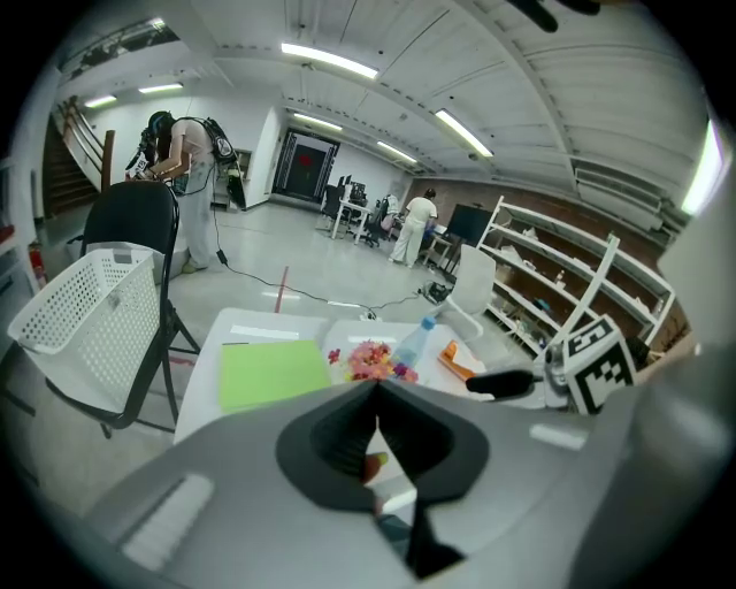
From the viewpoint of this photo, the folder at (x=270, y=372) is 33 centimeters away.
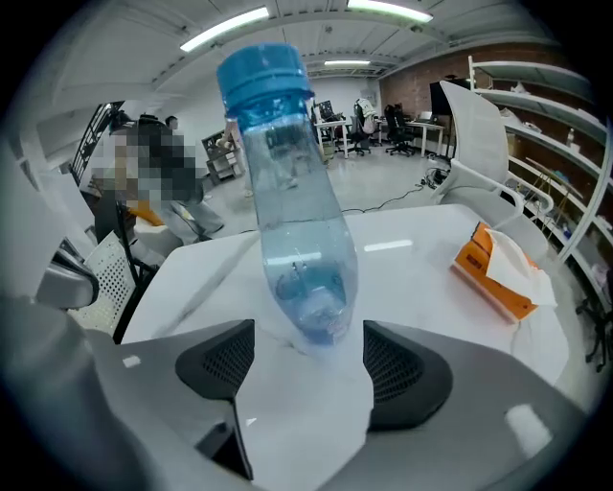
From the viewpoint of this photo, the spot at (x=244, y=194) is 209 centimeters away.
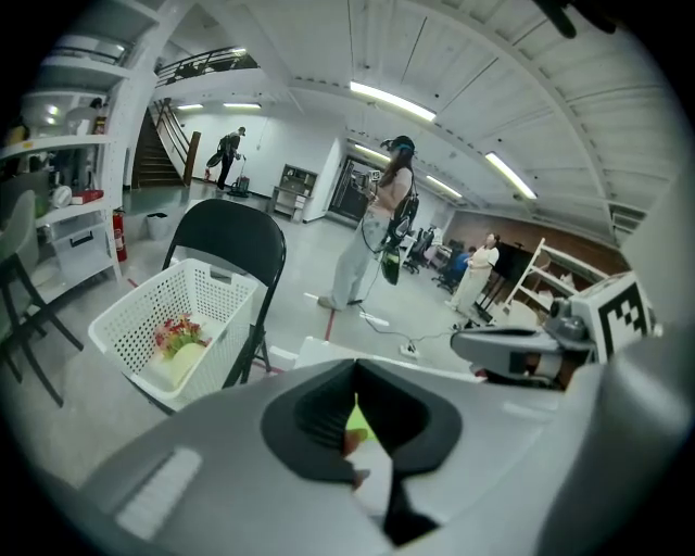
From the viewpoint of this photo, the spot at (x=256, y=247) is 44 centimeters away.
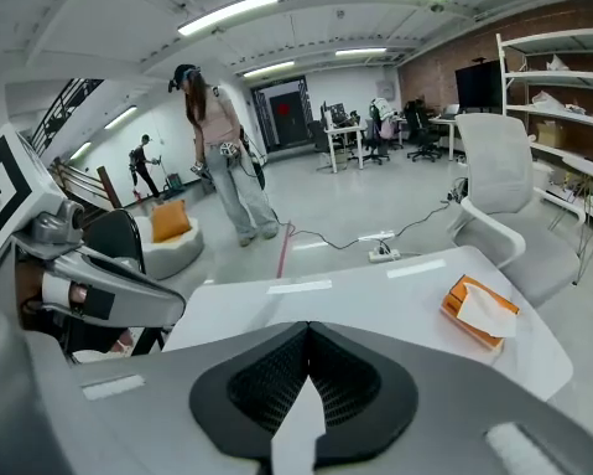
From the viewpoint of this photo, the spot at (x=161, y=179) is 417 centimeters away.
